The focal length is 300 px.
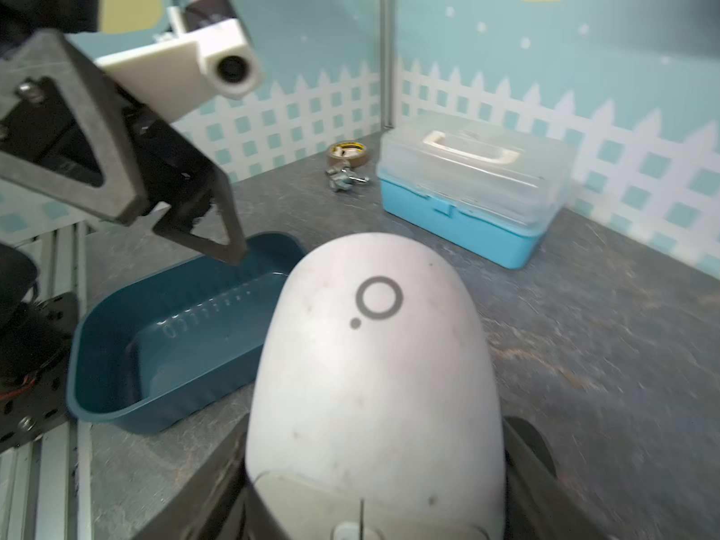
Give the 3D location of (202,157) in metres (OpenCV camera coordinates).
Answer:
(-0.118, -0.079, 0.228)

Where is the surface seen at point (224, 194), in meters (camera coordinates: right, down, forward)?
(-0.101, -0.053, 0.228)

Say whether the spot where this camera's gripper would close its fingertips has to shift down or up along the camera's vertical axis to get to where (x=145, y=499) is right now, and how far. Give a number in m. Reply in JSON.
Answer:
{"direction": "down", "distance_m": 0.135}

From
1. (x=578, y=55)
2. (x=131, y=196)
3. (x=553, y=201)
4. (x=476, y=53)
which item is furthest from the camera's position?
(x=476, y=53)

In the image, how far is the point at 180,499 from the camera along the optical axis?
0.064 m

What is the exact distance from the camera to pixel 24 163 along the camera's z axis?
0.129m

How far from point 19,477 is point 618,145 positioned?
81.5 centimetres

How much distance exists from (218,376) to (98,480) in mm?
132

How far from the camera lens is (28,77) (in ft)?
0.409

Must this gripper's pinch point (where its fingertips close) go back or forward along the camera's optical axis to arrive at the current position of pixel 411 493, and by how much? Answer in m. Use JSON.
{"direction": "back", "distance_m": 0.038}

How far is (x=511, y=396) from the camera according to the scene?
1.009 feet

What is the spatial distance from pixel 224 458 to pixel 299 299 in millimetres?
40

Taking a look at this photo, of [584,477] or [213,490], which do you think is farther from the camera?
[584,477]

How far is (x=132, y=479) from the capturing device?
11.01 inches

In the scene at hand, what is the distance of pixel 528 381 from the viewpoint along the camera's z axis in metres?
0.317

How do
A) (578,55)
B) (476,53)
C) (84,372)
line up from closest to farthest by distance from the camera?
1. (84,372)
2. (578,55)
3. (476,53)

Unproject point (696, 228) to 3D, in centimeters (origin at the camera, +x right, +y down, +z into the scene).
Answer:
(48.6, -5.6, 42.3)

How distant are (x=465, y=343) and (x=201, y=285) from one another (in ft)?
1.319

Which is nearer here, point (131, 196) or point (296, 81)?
point (131, 196)

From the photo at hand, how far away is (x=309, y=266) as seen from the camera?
0.277 ft

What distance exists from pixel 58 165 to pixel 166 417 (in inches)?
8.80

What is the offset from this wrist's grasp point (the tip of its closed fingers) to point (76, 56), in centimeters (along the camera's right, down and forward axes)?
(-12.5, -13.4, 3.4)

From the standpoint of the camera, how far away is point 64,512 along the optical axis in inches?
10.49

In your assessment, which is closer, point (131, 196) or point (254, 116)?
point (131, 196)

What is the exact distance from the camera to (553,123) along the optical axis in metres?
0.517

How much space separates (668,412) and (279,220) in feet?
1.820

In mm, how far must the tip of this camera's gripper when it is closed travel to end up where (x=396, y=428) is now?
41
